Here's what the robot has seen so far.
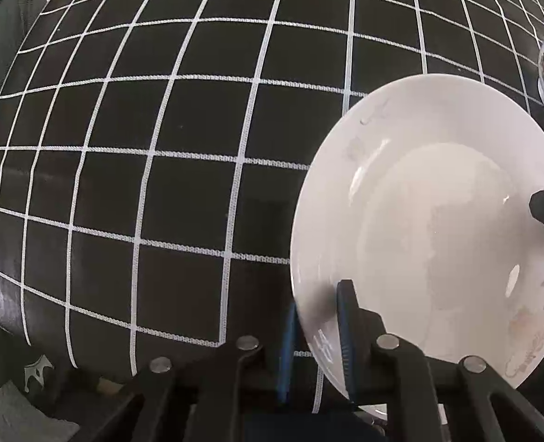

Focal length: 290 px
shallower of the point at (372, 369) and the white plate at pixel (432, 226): point at (372, 369)
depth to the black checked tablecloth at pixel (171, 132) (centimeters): 14.4
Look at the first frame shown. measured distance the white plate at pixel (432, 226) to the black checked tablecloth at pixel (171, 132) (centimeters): 14.7
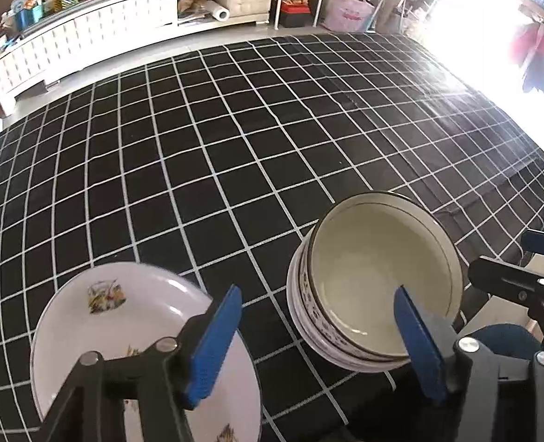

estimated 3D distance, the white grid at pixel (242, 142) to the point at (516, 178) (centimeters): 44.6
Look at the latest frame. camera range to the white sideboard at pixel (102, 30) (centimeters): 105.9
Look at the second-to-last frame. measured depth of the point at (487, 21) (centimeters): 14.8
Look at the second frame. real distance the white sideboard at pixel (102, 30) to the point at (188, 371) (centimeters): 169.2
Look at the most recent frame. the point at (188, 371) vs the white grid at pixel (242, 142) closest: point at (188, 371)
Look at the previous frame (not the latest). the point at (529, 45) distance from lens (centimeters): 14.6
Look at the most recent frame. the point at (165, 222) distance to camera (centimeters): 26.9
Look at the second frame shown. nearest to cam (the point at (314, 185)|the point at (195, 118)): point at (314, 185)
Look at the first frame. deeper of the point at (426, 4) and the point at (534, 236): point at (426, 4)
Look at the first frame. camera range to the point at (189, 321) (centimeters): 13.6
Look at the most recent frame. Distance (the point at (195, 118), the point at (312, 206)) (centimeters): 19.8
